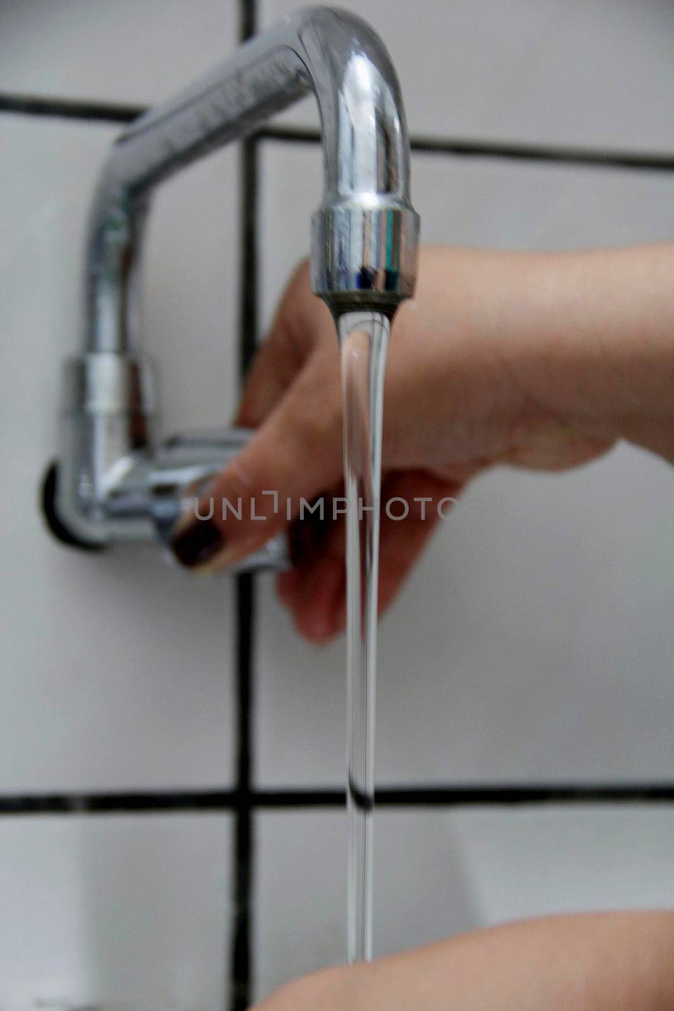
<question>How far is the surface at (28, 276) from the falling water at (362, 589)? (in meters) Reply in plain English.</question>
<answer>The Euclidean distance from the surface at (28, 276) to the falling water at (362, 589) measures 0.187 metres.</answer>
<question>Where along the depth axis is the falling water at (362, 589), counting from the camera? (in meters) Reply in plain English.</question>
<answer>From the viewpoint of this photo, the falling water at (362, 589) is 0.345 metres away.</answer>
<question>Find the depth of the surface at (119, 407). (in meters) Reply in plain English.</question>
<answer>In this image, the depth of the surface at (119, 407) is roughly 0.433 metres.</answer>
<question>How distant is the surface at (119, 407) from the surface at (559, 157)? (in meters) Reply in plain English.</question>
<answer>A string stretched from the surface at (559, 157) to the surface at (119, 407) would measure 0.187 metres.</answer>
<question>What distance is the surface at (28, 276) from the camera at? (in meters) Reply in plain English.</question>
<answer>Relative to the camera, the surface at (28, 276) sits at a depth of 0.460 metres.</answer>
